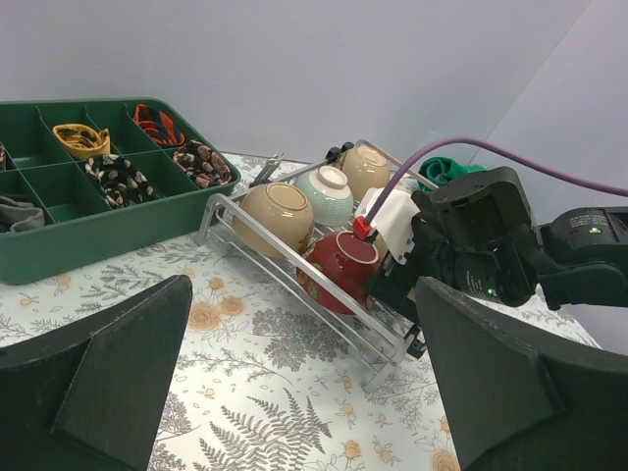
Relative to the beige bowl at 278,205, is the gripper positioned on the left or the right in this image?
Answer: right
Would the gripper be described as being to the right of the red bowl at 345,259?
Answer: nope
